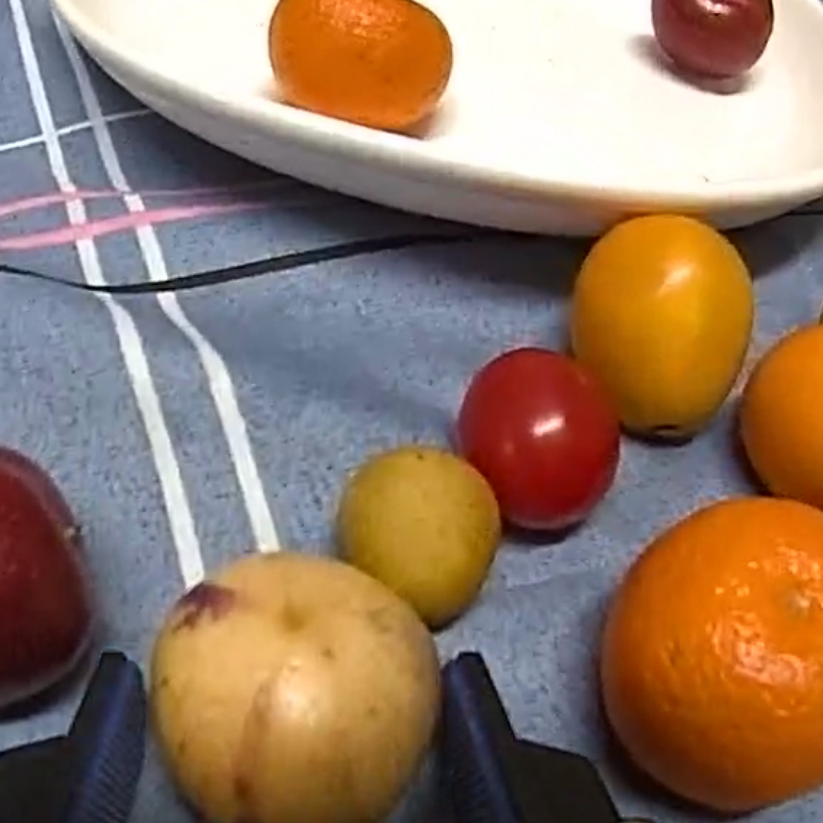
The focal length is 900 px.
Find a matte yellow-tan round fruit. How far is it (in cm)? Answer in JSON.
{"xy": [295, 698], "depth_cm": 10.5}
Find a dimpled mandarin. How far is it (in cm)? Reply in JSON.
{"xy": [361, 51], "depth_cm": 18.7}
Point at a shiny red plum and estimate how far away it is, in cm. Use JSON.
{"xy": [713, 15], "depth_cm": 22.4}
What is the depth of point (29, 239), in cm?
19.1
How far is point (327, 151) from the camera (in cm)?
16.5
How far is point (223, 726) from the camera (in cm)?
10.6
